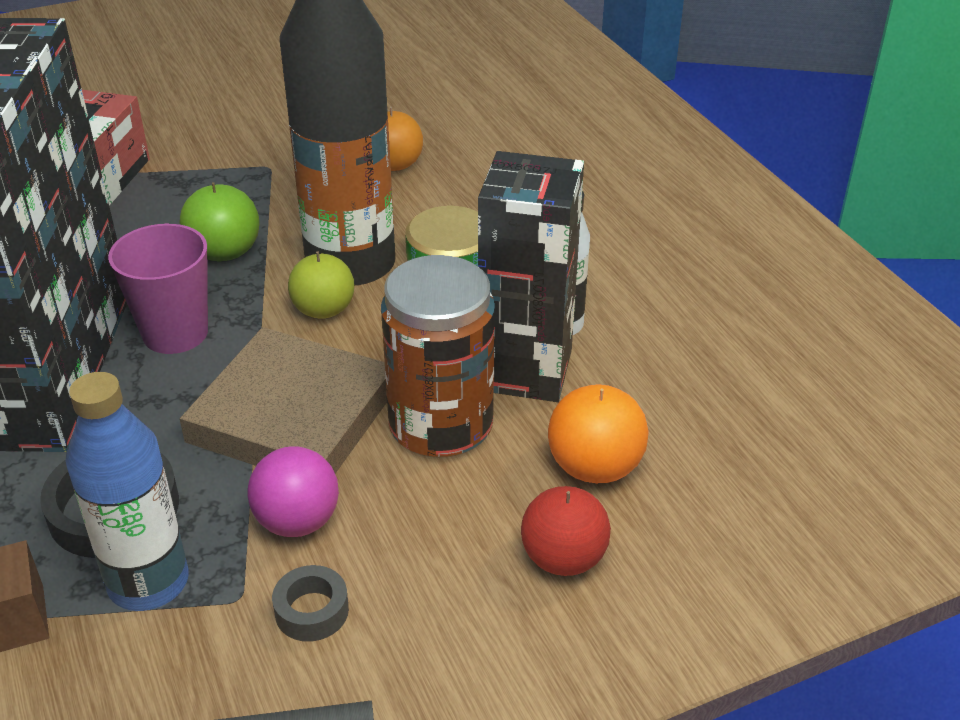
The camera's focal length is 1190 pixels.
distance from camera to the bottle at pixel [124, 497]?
About 768 millimetres
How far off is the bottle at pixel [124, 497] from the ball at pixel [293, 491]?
About 126 millimetres
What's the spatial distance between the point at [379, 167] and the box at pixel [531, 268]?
About 220 millimetres
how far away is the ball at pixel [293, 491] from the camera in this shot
About 850 millimetres
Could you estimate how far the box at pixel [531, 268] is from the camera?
About 923 millimetres
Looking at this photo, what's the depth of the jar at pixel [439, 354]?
About 881 millimetres
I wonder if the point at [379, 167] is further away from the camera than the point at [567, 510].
Yes
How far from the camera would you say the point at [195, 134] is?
About 1347 millimetres
